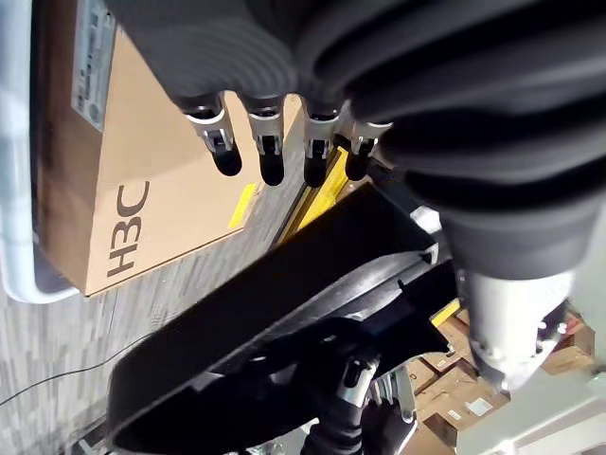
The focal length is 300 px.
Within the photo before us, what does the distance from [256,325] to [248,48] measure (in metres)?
0.12

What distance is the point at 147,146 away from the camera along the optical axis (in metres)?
0.31

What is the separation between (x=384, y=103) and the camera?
2.38 inches

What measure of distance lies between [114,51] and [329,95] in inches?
10.17

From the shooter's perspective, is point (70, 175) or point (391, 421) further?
point (70, 175)

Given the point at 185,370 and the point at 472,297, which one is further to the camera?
the point at 185,370

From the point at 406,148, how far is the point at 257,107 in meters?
0.07

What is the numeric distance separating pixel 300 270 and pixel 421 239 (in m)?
0.06

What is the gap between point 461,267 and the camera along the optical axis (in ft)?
0.28

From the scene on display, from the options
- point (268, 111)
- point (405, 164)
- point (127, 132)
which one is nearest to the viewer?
point (405, 164)

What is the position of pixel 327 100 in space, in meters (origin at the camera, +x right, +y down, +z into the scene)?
(0.004, -0.039, 0.080)

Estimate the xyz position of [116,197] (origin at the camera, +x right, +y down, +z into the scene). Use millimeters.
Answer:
(-212, -51, 327)

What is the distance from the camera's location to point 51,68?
0.26m

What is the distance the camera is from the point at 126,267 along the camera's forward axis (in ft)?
1.36

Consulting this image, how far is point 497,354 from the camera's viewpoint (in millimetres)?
105

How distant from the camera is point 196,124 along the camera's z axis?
0.386ft

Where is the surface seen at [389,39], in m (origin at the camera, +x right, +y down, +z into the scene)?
(0.013, -0.034, 0.050)

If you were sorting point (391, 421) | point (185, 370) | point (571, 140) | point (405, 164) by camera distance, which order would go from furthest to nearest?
1. point (391, 421)
2. point (185, 370)
3. point (405, 164)
4. point (571, 140)

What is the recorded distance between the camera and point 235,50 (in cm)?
6.5

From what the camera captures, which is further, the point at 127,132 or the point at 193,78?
the point at 127,132

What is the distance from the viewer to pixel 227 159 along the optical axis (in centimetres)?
14.8

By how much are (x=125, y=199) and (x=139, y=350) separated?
0.733 ft

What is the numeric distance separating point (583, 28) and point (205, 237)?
21.31 inches
